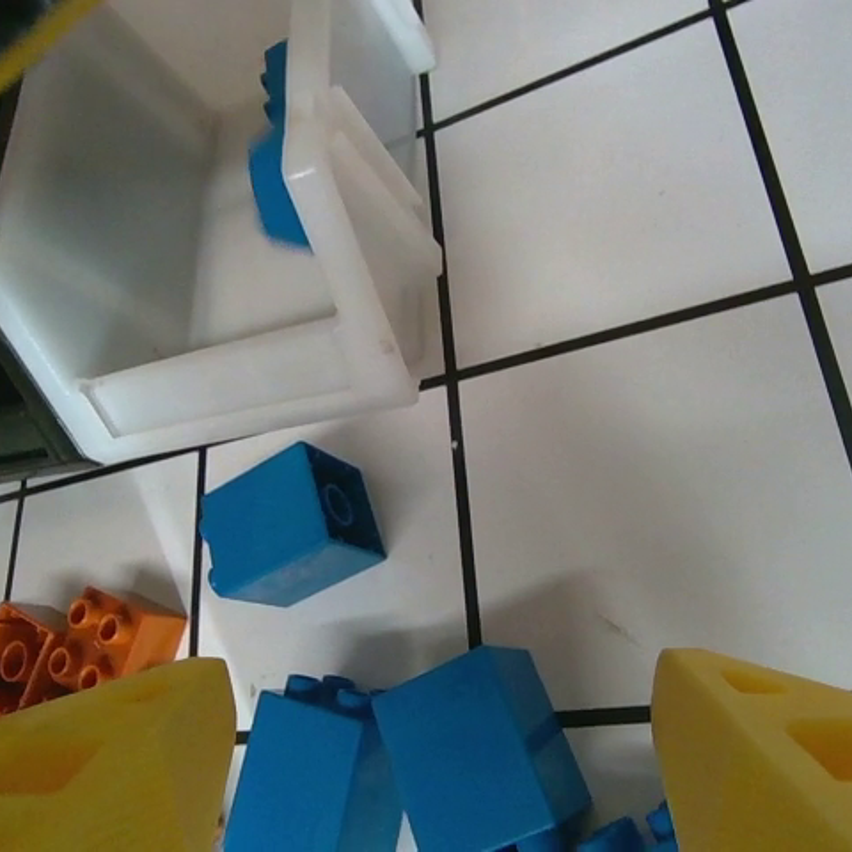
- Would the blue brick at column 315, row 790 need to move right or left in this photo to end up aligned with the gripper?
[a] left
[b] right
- [b] right
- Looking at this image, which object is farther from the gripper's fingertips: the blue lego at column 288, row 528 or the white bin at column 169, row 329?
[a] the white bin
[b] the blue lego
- [a] the white bin
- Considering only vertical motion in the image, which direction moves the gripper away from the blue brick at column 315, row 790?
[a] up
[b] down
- [a] up
